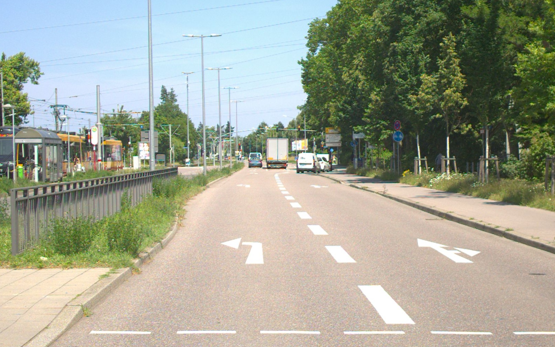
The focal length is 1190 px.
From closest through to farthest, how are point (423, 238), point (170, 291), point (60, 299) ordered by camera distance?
point (60, 299), point (170, 291), point (423, 238)

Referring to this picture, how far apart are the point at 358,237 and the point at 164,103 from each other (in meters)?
21.5

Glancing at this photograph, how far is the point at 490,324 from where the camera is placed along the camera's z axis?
34.7 feet

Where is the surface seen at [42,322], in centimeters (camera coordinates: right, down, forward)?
(-204, 128, 1029)

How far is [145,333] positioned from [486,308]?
360 cm

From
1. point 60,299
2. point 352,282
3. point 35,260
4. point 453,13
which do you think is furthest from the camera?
point 453,13

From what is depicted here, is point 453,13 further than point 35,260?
Yes

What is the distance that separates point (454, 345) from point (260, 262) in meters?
7.51

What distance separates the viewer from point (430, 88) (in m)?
59.0

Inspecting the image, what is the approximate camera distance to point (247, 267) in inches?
624

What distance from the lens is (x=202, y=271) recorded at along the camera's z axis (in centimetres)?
1528

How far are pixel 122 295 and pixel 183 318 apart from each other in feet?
6.26

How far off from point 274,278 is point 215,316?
347 centimetres

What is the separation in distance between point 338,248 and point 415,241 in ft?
7.41

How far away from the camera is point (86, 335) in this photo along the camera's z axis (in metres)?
9.87

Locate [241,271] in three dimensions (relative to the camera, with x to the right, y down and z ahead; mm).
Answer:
(-467, 1249, 15306)

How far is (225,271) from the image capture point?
15320 millimetres

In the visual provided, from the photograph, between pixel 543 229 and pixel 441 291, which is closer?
pixel 441 291

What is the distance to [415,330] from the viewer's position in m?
10.2

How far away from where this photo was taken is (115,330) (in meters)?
10.1

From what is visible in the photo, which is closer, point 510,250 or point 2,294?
point 2,294

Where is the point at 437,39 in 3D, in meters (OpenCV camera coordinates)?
(8.02, -6.65, 59.47)

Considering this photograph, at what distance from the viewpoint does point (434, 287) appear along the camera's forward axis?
13.4 m
